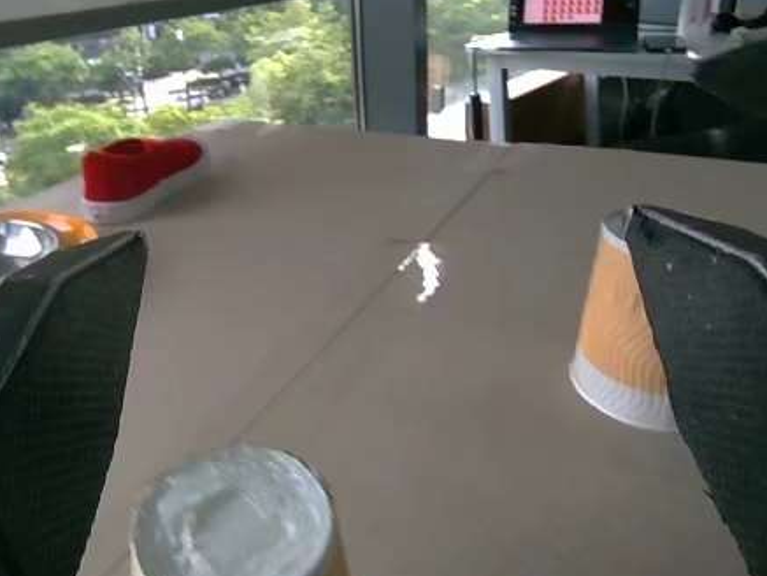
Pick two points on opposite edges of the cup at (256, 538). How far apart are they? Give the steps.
Actual size: about 5.2 cm
Edge pixels: (132, 538), (337, 538)
Size in pixels = 337 - 132 = 205 px
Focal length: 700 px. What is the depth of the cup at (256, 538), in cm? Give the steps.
Depth = focal length * actual size / size in pixels = 700 * 5.2 / 205 = 17.8 cm
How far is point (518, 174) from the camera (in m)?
0.67
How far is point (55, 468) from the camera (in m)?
0.07
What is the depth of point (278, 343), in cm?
41.1
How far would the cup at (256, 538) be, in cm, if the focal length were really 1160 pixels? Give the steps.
Depth = focal length * actual size / size in pixels = 1160 * 5.2 / 205 = 29.4 cm
